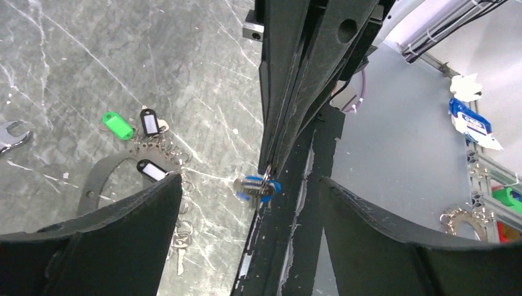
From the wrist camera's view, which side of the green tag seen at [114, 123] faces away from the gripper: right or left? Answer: left
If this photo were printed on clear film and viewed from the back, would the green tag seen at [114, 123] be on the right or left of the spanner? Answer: left
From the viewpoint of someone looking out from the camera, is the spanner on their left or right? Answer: left
